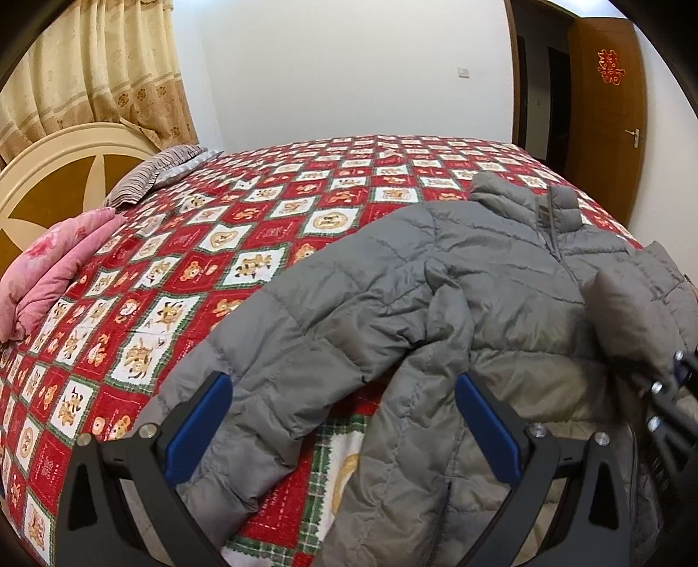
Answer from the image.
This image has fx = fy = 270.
1. What's the camera depth reading for point [386, 357]? A rough figure will do. Write numbers in words.
Sixteen centimetres.
2. Please determine how far apart the red patterned bedspread at [227, 244] and point [425, 103] are. A rough figure will do. Write numbers in words. If it isn't there, say "unknown".
One hundred ninety-two centimetres.
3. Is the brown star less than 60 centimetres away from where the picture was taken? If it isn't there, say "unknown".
unknown
4. is there a striped pillow here
Yes.
